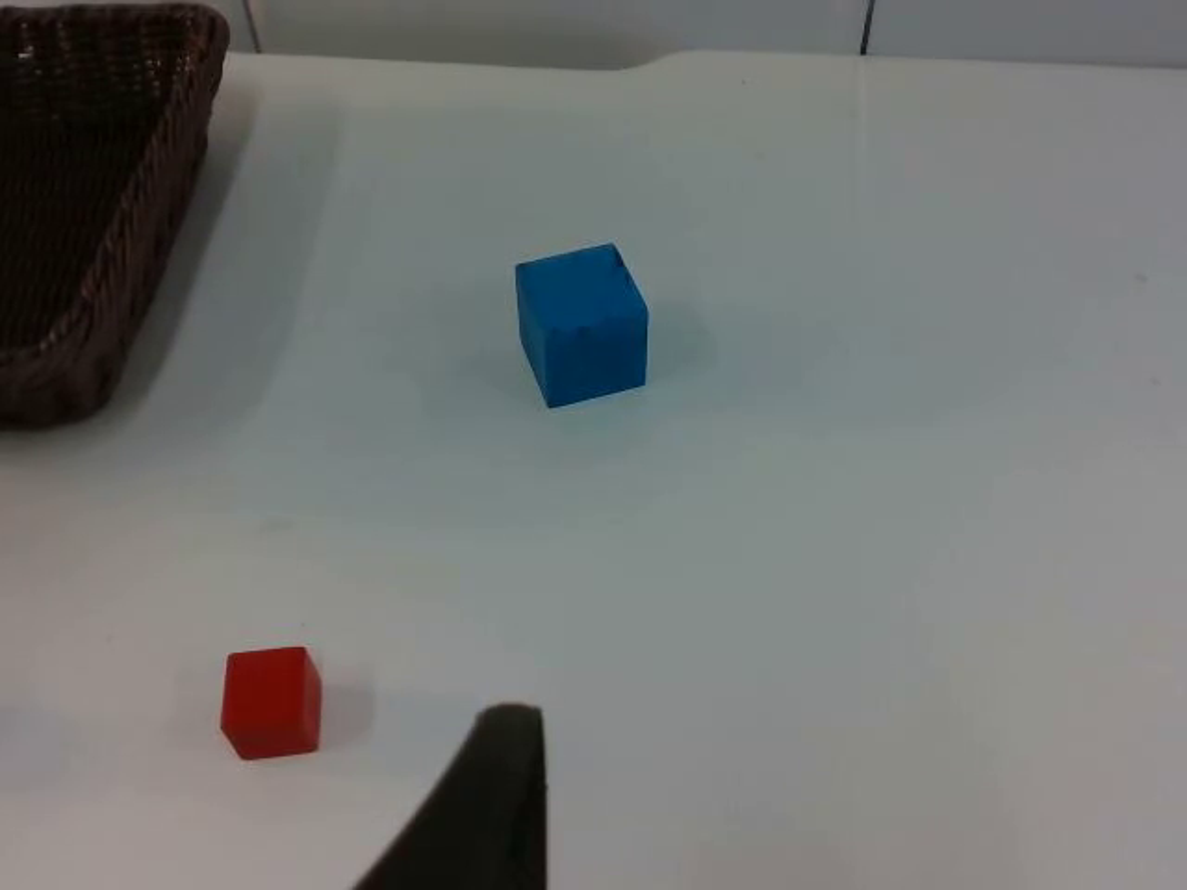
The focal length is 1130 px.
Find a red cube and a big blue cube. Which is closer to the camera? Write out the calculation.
Red cube: pixel (271, 701), depth ≈ 40.0 cm
Big blue cube: pixel (579, 325), depth ≈ 49.4 cm
Depths: 40.0 < 49.4
Answer: red cube
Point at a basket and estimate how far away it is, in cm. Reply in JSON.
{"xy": [84, 206], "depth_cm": 62.6}
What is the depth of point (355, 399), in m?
0.538
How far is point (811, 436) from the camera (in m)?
0.516
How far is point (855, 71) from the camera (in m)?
0.711
